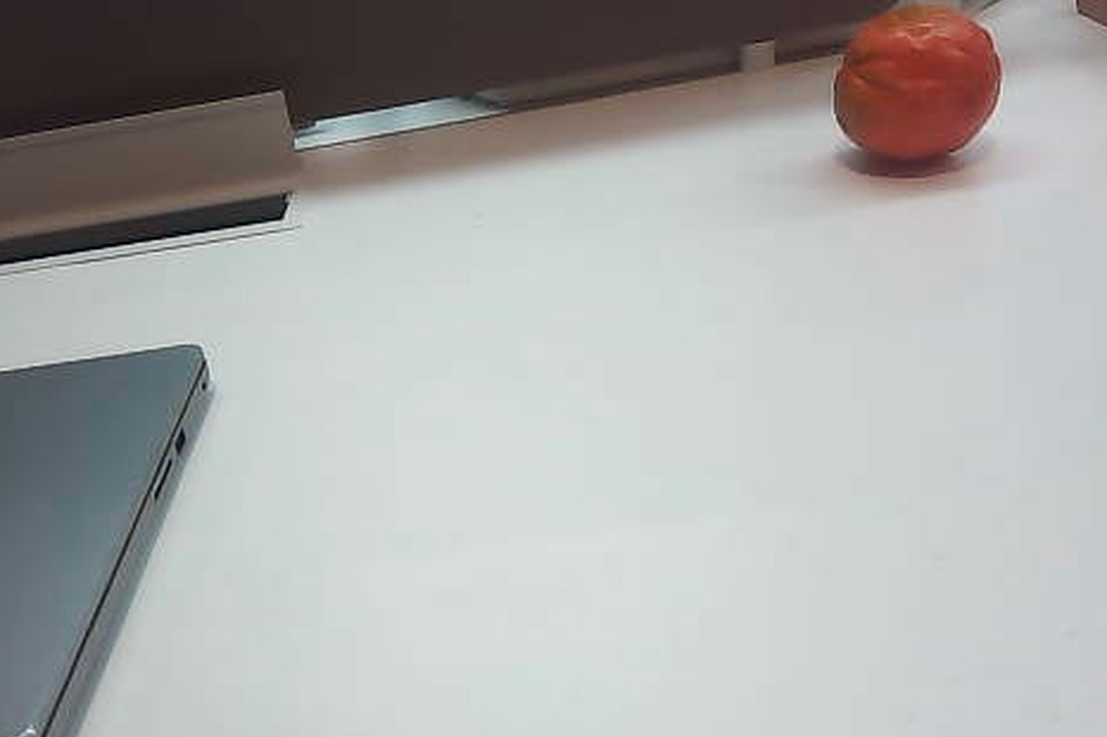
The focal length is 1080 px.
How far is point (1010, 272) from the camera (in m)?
0.446
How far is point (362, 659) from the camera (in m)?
0.319
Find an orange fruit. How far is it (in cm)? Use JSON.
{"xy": [920, 74], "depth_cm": 51.7}
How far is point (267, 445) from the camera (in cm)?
43.3
